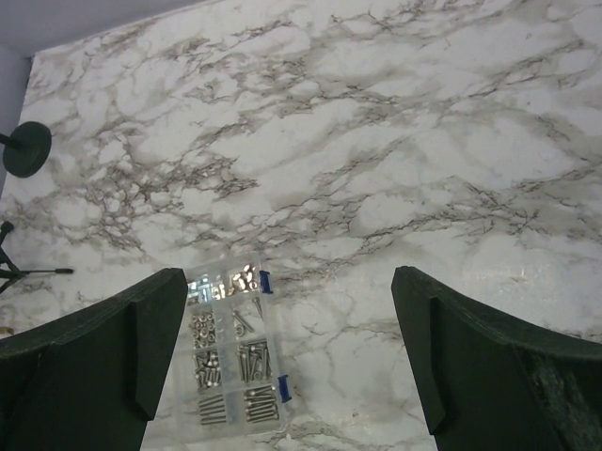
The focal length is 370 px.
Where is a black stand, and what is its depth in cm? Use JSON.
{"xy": [28, 145], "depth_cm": 67.0}
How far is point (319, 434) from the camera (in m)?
0.41
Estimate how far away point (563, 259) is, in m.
0.36
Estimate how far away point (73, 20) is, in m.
0.68
